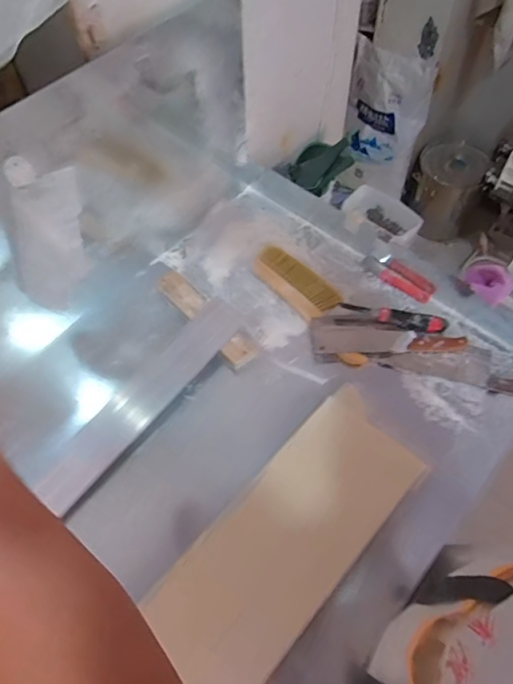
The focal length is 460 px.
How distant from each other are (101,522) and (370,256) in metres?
0.79

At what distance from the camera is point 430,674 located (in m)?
0.49

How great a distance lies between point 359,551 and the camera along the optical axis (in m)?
0.82

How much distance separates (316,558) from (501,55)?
204.0 cm

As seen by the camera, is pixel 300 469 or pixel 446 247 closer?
pixel 300 469

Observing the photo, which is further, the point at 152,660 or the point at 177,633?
the point at 177,633

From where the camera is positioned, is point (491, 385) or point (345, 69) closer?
point (491, 385)

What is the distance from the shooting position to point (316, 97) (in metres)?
1.33

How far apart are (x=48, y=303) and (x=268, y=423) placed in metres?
0.47

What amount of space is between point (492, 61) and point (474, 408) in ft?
5.56

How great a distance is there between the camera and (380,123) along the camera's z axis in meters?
2.08

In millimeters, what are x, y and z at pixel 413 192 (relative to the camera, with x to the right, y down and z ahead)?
(784, -748, 2294)

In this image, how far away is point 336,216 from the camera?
105.2 centimetres

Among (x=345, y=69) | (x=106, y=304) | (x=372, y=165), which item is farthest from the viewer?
(x=372, y=165)

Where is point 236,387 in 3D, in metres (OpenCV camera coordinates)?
(-0.039, 0.091, 0.907)

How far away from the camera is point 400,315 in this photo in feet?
3.14

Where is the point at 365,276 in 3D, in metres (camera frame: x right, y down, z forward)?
(0.249, -0.149, 1.051)

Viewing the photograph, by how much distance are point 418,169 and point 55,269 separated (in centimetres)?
191.3

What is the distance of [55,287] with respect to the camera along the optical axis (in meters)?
0.80

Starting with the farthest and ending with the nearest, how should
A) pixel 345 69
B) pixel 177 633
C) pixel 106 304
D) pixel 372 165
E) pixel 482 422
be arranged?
pixel 372 165 → pixel 345 69 → pixel 106 304 → pixel 482 422 → pixel 177 633

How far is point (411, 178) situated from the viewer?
7.379ft

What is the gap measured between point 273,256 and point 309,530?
587mm

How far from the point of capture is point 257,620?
29.09 inches
